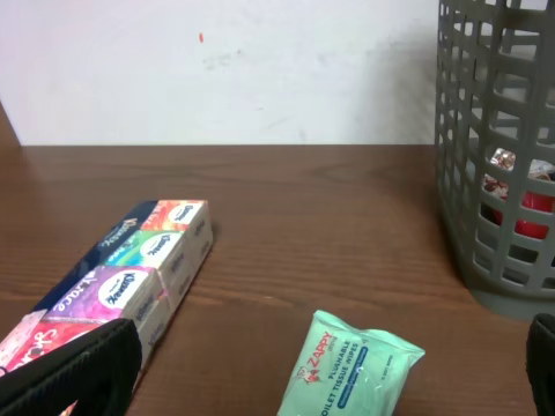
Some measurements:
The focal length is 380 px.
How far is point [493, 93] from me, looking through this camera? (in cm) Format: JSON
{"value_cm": 21.1}
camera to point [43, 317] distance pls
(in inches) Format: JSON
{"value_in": 10.4}
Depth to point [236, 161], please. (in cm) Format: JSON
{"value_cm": 58.8}
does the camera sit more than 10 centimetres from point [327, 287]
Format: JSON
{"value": true}
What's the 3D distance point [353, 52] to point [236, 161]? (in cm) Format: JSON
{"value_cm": 23.6}
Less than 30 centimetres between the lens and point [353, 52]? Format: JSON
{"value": false}
